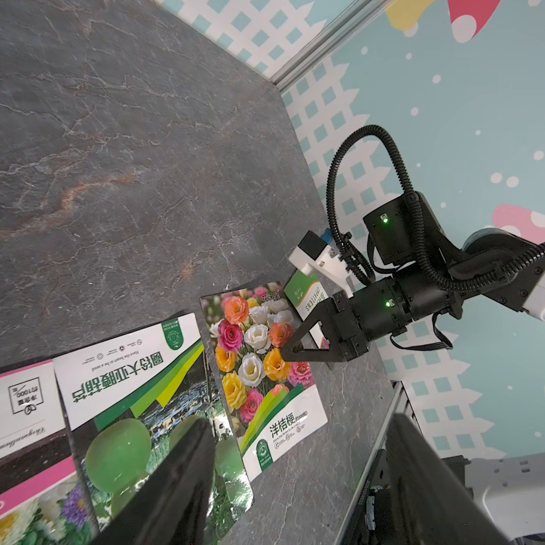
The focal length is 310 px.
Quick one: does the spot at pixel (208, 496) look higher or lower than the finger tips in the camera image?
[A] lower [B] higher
[A] lower
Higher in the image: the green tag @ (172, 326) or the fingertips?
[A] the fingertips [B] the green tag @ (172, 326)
[B] the green tag @ (172, 326)
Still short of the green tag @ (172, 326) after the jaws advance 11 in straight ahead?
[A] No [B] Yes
[A] No
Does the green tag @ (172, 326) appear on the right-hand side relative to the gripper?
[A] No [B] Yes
[A] No
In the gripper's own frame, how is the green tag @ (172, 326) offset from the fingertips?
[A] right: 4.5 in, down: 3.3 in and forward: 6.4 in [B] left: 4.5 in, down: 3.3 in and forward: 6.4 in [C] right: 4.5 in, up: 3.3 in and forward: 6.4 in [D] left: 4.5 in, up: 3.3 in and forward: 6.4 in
[B] left: 4.5 in, down: 3.3 in and forward: 6.4 in
